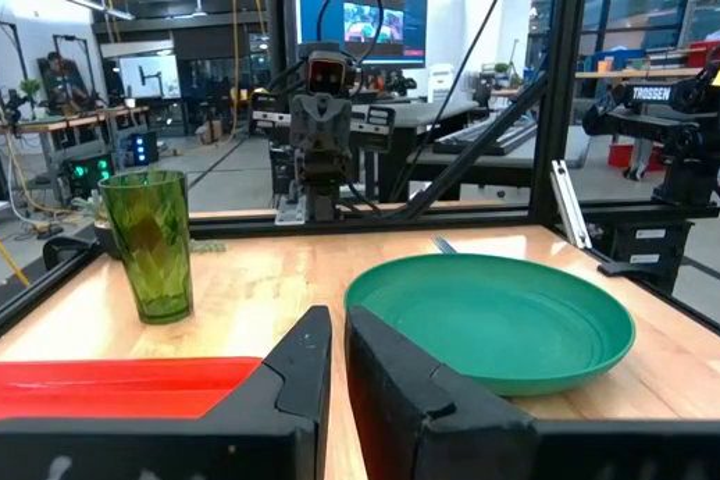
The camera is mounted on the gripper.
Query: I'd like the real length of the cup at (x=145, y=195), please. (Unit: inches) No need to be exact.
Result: 7 inches.
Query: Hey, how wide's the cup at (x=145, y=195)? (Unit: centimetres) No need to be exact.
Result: 7 centimetres.
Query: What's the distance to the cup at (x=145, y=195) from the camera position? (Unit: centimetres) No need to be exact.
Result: 45 centimetres.
